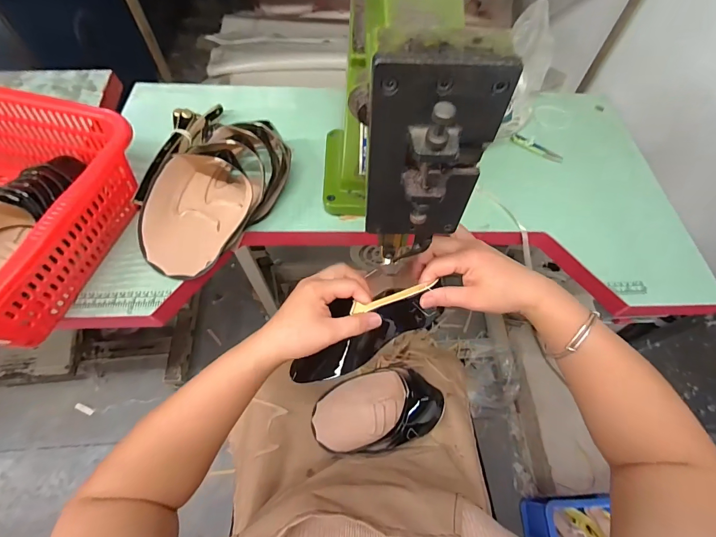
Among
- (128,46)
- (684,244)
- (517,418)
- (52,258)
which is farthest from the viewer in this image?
(128,46)

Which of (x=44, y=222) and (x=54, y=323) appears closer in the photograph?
(x=44, y=222)

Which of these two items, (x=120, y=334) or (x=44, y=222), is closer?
(x=44, y=222)

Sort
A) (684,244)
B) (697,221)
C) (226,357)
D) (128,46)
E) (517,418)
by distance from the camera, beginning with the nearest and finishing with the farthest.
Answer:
(226,357) → (684,244) → (697,221) → (517,418) → (128,46)

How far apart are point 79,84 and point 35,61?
0.658 meters

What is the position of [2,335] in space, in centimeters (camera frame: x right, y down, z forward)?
(-37.6, 7.2, 40.0)

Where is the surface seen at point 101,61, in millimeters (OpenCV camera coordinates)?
(-878, -713, 1274)

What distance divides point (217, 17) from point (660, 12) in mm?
1799

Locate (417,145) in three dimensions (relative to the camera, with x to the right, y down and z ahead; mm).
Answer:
(35, -71, 201)

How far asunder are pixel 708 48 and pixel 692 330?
2.456ft

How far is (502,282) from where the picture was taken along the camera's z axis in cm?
32.6

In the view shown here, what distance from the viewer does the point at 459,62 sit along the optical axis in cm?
17.2

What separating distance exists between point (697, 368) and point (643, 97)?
0.844 metres

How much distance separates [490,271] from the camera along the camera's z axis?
0.329m

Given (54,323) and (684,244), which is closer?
(54,323)

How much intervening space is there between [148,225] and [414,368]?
1.575 ft

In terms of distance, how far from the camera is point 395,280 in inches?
17.35

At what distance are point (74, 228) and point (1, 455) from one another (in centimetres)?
96.7

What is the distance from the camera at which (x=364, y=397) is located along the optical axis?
2.160ft

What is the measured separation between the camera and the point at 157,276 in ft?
1.676

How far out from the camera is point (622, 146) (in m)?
0.642

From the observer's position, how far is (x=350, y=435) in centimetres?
60.6

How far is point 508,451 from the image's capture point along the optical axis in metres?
1.030
